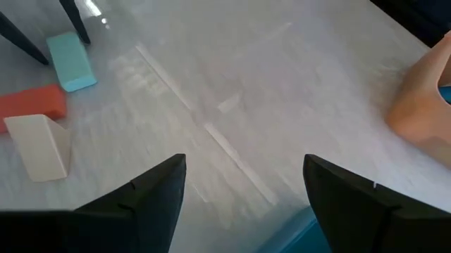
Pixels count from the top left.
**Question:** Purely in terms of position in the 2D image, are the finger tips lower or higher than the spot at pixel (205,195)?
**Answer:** higher

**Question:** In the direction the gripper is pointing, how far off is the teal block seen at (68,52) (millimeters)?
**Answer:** 148

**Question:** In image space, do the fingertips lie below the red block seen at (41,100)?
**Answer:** yes

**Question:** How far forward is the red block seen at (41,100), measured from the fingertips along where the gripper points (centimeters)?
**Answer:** 10.9

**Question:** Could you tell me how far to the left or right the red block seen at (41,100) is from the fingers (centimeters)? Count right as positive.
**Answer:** -18.1

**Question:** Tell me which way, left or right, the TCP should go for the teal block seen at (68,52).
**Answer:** left

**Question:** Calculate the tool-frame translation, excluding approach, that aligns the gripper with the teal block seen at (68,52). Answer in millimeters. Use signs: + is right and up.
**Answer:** -171, 44

